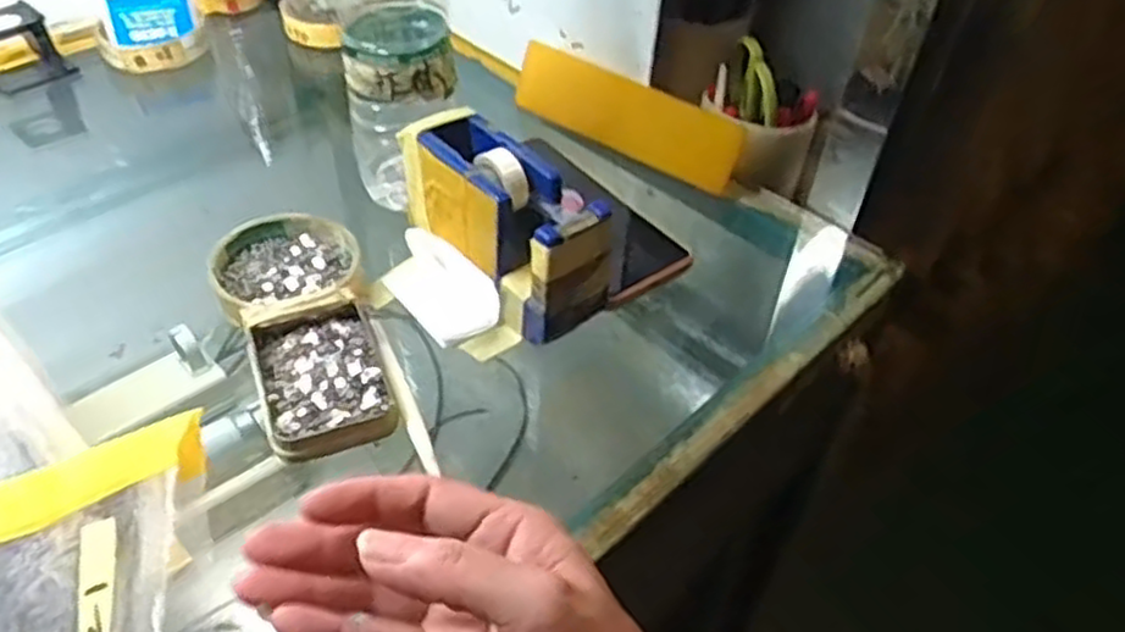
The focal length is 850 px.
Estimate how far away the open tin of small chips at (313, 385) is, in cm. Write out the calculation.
Opposite edges: (300, 302), (344, 451)
Real size ≈ 8.0 cm
Apparent size = √((344 - 300)² + (451 - 302)²) = 155 px
Distance from the camera = focal length × real size / apparent size = 850 × 8.0 / 155 = 43.9 cm
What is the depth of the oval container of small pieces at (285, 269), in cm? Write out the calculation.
Opposite edges: (211, 284), (356, 238)
Real size ≈ 8.8 cm
Apparent size = √((356 - 211)² + (284 - 238)²) = 152 px
Distance from the camera = focal length × real size / apparent size = 850 × 8.8 / 152 = 49.2 cm
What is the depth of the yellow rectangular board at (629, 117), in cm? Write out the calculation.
Opposite edges: (519, 75), (737, 162)
Real size ≈ 17.0 cm
Apparent size = √((737 - 519)² + (162 - 75)²) = 235 px
Distance from the camera = focal length × real size / apparent size = 850 × 17.0 / 235 = 61.5 cm
